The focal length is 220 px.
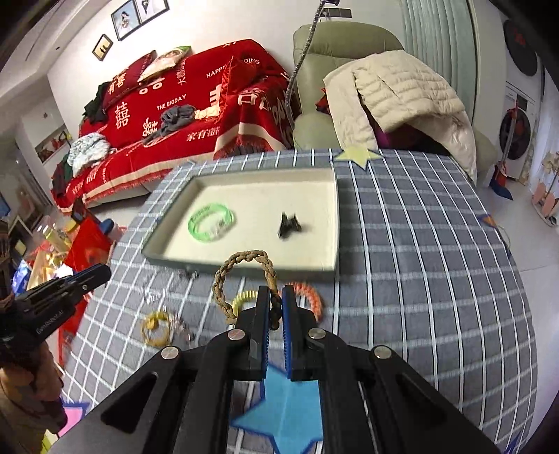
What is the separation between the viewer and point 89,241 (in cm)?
48.5

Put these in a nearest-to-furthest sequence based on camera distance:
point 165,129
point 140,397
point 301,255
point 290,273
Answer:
point 140,397, point 290,273, point 301,255, point 165,129

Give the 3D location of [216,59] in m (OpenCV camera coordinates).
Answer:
(-0.429, -1.339, 1.145)

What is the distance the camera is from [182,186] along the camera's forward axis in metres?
0.481

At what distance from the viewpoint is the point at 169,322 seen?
0.246 m

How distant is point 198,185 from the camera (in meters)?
0.442

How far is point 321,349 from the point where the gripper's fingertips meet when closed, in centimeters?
6.5

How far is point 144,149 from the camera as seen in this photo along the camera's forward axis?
1.165m

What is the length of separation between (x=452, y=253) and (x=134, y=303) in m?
0.491

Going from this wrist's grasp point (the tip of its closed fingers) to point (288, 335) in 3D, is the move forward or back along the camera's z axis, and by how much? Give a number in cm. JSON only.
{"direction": "back", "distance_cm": 5.4}

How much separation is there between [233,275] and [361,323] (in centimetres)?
17.1

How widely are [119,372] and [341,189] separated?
1.537 feet

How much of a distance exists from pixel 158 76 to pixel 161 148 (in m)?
0.878

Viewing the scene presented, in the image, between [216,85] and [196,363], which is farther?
[216,85]

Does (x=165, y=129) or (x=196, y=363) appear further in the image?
(x=165, y=129)

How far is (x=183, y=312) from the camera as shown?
0.851 ft

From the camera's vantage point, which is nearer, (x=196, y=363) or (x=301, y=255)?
(x=196, y=363)

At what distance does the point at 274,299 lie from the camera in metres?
0.127

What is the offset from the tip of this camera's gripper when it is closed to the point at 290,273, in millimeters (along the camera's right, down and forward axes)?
(18, 3, 114)

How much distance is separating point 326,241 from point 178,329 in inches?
9.13

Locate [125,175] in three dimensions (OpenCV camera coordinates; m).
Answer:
(-1.056, -0.450, 1.226)

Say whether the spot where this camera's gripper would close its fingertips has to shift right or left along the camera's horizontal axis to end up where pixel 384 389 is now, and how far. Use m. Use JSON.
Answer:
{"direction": "right", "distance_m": 0.030}

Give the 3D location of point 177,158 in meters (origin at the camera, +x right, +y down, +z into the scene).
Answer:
(-0.552, -0.465, 1.090)

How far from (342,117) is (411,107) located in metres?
0.253

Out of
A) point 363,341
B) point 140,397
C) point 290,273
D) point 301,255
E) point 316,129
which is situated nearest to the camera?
point 140,397

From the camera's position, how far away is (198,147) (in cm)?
103.6

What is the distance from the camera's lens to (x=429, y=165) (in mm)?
372
